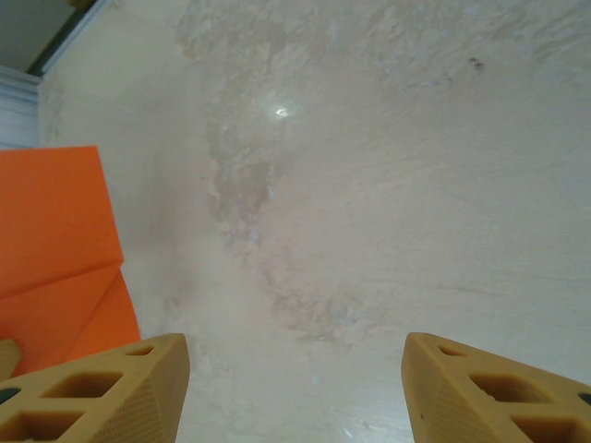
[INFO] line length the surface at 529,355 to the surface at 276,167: 22.6 centimeters
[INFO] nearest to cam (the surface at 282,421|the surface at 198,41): the surface at 282,421
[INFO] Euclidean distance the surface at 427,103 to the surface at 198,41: 27.9 centimeters
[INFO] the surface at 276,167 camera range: 32.2 centimeters
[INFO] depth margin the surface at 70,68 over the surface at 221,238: 25.5 centimeters
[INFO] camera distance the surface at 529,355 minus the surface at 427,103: -4.2 centimeters
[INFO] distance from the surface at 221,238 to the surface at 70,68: 48.8 centimeters
